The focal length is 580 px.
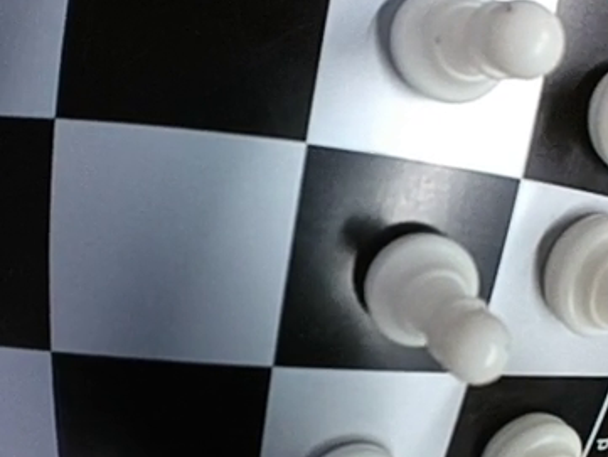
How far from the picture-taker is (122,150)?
6.9cm

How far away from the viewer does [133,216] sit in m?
0.071

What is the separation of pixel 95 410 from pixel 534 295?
0.225 feet

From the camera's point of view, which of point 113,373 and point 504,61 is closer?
point 504,61

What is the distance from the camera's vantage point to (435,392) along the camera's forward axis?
3.40 inches

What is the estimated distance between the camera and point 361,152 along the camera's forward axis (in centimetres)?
7.4

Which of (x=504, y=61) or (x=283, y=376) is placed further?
(x=283, y=376)

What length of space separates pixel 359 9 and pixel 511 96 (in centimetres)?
2.4

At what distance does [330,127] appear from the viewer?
7.2 centimetres

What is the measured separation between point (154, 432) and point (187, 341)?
16mm

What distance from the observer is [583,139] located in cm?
7.9

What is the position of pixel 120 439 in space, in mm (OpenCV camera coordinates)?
(-28, 31, 79)

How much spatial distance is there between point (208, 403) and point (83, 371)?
0.019 m

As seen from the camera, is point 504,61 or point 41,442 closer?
point 504,61

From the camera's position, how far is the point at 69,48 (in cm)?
6.4

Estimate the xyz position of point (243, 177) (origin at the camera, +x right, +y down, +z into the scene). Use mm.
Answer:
(-8, -6, 72)

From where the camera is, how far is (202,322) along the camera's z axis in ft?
0.251

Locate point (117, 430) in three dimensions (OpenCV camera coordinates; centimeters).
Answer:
(-2.8, 2.9, 7.9)

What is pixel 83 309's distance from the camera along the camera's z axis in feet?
0.240

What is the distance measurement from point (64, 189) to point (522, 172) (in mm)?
62
